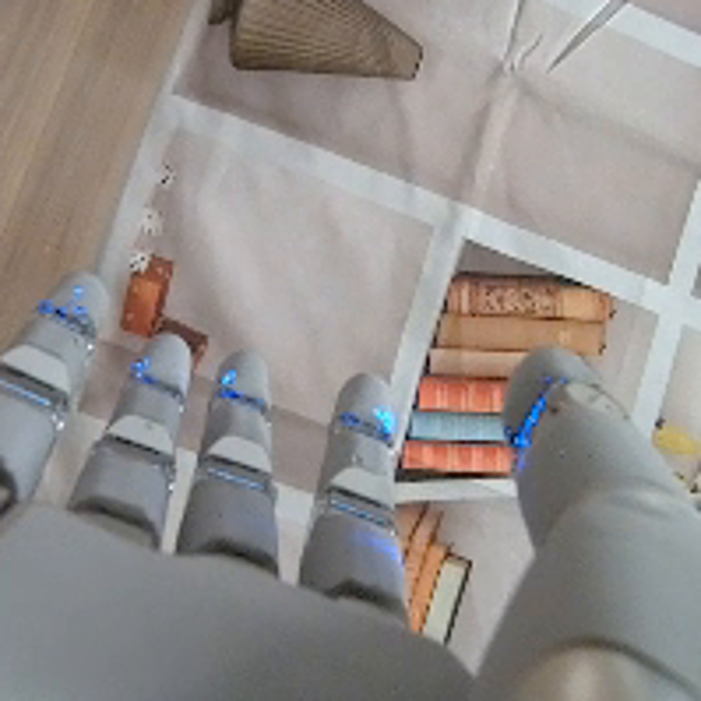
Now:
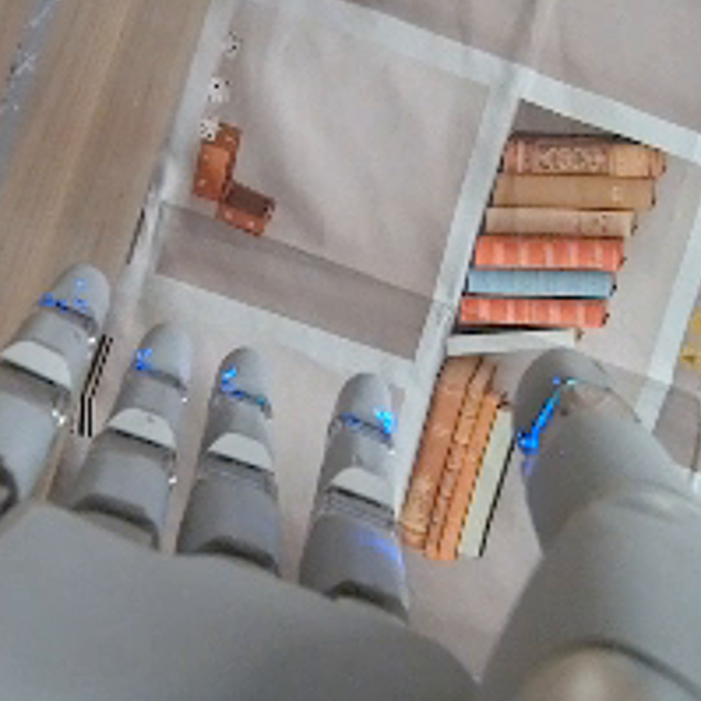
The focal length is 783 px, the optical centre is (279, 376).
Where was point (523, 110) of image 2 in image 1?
[468, 251]
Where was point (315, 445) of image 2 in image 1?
hidden
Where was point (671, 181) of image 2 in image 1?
[620, 326]
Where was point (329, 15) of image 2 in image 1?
[267, 149]
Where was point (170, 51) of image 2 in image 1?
[93, 188]
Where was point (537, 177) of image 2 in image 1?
[483, 319]
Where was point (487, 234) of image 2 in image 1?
[432, 375]
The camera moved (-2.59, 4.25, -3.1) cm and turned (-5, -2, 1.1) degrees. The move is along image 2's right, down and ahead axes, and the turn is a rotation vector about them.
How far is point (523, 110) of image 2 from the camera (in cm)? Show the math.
Same point in image 1: (468, 251)
Lens distortion: small, but non-square pixels can throw off triangulation
Depth by eye ~ 52.1 cm
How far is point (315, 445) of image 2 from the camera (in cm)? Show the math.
Same point in image 1: hidden, so can't triangulate
Depth by eye ~ 53.6 cm
